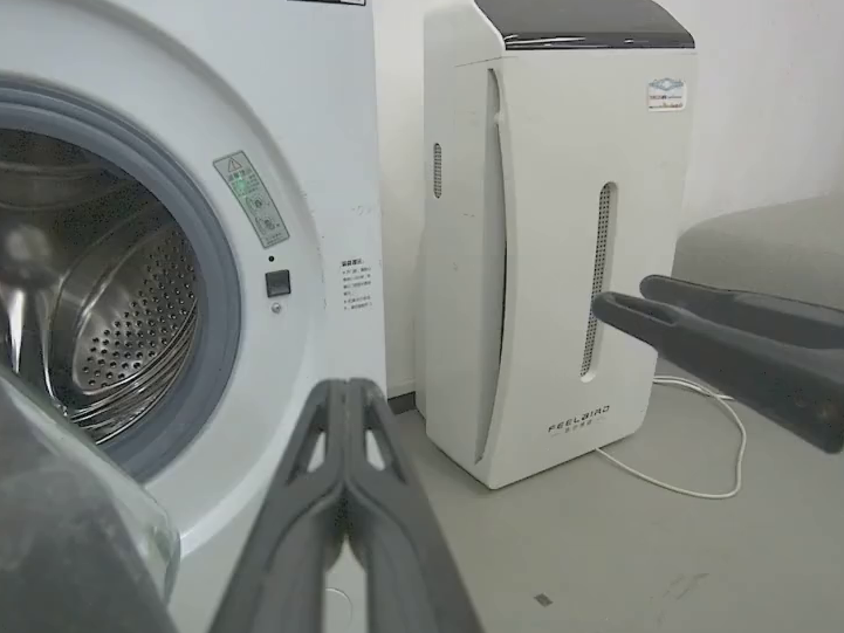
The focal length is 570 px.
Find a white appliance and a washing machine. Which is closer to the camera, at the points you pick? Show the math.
White appliance: pixel (557, 68), depth ≈ 69.6 cm
Washing machine: pixel (100, 109), depth ≈ 40.3 cm
Compare the depths: 40.3 < 69.6
Answer: washing machine
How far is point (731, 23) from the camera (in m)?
1.086
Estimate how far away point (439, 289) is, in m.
0.950
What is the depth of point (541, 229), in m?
0.785
